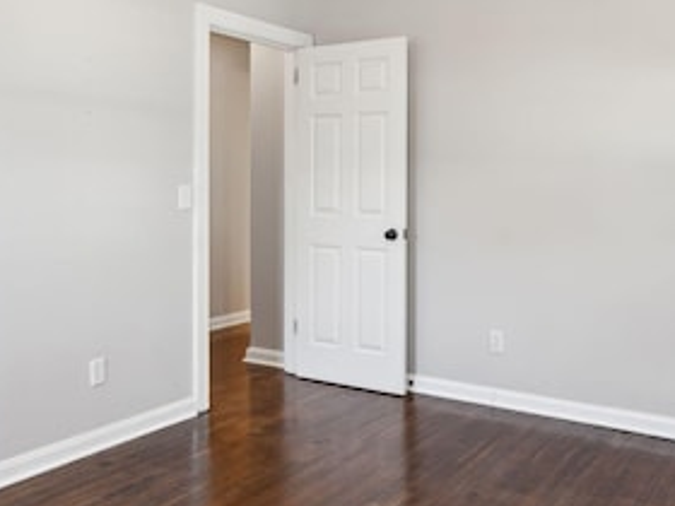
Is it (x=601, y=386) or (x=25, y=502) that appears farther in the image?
(x=601, y=386)

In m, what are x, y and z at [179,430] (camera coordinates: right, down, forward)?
(-0.75, 0.85, 3.76)

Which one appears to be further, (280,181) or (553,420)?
(280,181)

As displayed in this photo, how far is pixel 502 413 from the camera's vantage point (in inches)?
154

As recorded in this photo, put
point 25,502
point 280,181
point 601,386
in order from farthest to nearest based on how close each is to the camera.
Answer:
1. point 280,181
2. point 601,386
3. point 25,502

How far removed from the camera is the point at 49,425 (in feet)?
10.9

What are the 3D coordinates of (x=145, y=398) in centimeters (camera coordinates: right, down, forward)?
(-91, 69, 373)

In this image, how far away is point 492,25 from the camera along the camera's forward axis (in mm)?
3868

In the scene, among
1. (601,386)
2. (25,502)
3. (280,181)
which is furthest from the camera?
(280,181)

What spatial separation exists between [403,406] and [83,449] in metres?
1.61

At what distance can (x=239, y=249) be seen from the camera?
250 inches

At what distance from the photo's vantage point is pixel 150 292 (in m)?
3.70

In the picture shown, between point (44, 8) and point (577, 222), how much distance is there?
2.69m

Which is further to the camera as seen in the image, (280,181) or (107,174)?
(280,181)

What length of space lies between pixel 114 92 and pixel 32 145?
0.47 m

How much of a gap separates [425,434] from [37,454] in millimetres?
1714

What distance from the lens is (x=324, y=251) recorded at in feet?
14.7

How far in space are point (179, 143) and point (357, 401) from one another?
5.61 feet

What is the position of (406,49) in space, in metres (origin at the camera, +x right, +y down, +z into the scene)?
(0.40, -1.17, 4.05)

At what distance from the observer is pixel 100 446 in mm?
3508

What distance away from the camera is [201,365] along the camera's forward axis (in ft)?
13.0

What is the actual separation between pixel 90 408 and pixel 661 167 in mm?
2889

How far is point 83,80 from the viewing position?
3.30 meters
